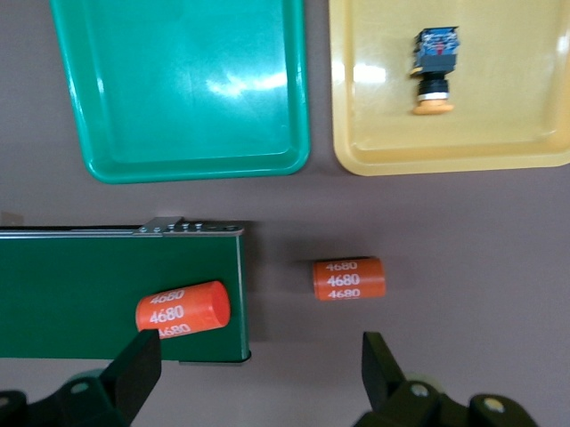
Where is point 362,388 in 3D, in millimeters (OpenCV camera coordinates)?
(104, 241, 475)

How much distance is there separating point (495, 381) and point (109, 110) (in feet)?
1.958

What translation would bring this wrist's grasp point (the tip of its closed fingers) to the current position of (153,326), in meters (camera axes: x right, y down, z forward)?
(-0.122, 0.051, 0.176)

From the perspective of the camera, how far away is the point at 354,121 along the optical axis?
37.5cm

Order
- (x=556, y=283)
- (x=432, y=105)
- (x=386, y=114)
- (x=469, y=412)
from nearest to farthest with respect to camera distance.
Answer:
(x=469, y=412), (x=432, y=105), (x=386, y=114), (x=556, y=283)

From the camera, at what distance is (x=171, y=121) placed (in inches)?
15.34

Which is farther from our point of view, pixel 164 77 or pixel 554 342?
pixel 554 342

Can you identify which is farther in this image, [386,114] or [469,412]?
[386,114]

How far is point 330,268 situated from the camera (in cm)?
40.2

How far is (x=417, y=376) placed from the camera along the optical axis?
18.22 inches

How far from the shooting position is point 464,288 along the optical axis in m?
0.427

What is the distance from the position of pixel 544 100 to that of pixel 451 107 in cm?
10.7

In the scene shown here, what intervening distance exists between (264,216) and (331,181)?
9.0 cm

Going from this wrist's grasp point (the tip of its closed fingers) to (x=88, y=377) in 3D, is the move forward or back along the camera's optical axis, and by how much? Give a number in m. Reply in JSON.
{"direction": "back", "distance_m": 0.048}

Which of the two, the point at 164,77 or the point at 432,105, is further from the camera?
the point at 164,77

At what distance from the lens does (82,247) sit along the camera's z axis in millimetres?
359

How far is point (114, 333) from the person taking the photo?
1.262ft

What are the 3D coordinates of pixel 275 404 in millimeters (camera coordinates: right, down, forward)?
(-17, 272, 491)

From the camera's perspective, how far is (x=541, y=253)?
408 millimetres

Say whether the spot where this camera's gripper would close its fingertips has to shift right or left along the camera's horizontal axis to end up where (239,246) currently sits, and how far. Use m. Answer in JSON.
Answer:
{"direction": "left", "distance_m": 0.039}

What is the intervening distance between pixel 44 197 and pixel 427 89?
0.461 meters

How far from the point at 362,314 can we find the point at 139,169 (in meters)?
0.326

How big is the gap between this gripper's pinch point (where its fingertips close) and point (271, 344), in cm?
32.1

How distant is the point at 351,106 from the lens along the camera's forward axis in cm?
36.9

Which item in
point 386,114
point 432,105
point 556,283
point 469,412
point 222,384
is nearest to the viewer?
point 469,412

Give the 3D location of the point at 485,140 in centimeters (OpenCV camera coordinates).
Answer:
(21.9, -8.2, 37.6)

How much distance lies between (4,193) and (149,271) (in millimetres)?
231
